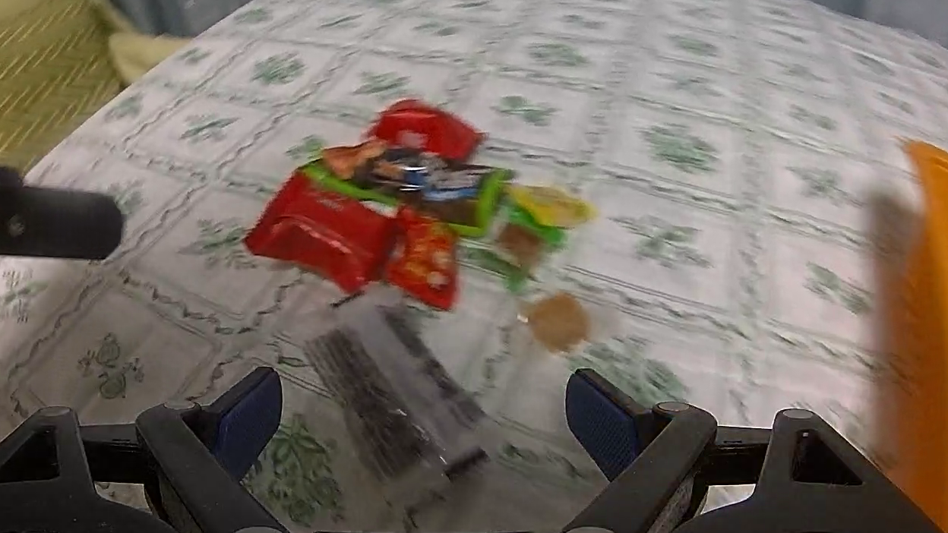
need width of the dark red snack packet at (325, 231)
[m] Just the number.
0.036
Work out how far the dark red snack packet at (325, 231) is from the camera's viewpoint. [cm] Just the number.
24.2
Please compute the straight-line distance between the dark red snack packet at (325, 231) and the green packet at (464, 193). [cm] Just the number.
7.1
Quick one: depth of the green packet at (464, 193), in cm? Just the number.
27.2
